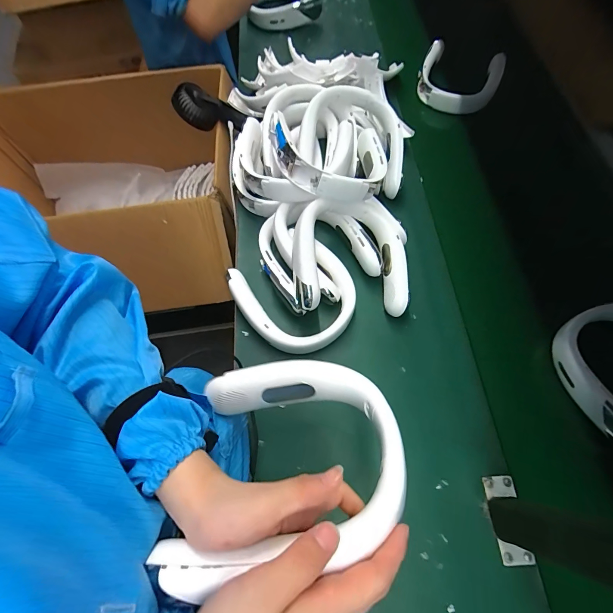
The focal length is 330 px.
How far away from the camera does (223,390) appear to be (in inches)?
14.09

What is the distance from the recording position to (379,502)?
0.773 ft

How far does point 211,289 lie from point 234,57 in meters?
0.77

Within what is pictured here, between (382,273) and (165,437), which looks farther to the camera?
(382,273)

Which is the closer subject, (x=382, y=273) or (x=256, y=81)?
(x=382, y=273)

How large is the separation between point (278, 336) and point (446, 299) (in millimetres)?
316

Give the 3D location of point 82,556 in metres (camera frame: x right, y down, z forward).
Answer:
(-0.111, 0.124, 0.162)

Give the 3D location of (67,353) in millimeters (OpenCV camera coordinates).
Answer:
(-181, 35, 248)

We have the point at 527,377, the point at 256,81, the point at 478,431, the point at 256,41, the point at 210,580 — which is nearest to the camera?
the point at 210,580

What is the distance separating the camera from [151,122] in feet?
3.11

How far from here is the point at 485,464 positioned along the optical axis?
46.4cm

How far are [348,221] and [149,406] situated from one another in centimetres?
46.6

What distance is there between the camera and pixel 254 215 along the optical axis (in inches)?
26.57

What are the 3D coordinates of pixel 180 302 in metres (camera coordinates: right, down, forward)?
(-0.256, -0.007, 0.661)

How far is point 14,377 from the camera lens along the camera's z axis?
6.91 inches

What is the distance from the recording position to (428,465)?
1.525ft

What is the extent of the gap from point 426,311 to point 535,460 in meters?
0.30

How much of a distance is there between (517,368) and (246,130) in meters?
0.74

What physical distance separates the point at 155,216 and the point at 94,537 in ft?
1.79

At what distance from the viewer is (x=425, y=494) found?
45.1cm

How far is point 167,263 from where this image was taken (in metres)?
0.64

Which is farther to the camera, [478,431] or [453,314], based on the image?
[453,314]

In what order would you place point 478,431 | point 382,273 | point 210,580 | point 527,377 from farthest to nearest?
point 527,377
point 382,273
point 478,431
point 210,580
